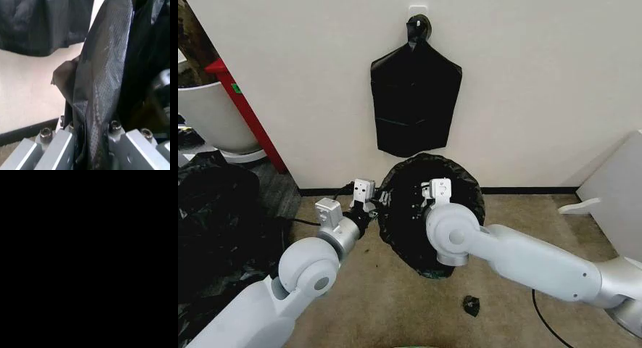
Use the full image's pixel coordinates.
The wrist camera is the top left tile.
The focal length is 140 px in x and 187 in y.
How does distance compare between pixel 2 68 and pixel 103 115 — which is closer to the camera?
pixel 103 115

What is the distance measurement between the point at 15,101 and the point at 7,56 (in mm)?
139

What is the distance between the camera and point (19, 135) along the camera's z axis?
1.809 feet

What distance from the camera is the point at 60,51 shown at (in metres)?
0.47

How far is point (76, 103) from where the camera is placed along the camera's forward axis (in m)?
0.10

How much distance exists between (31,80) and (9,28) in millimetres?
199

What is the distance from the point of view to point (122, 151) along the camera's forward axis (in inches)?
3.34

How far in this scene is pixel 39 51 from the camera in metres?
0.32

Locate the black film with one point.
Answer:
(101, 86)

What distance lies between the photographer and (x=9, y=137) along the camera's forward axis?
528mm

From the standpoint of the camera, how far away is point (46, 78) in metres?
0.49

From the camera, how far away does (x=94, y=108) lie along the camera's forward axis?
0.10 meters

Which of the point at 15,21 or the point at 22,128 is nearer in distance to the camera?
the point at 15,21

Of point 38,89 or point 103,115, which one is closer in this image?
point 103,115

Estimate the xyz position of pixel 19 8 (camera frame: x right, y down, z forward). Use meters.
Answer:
(-0.129, -0.112, 0.268)

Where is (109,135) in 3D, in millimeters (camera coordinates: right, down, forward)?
(16, 25, 93)

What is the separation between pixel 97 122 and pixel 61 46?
320 millimetres

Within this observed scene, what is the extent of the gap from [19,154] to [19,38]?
26.2 cm
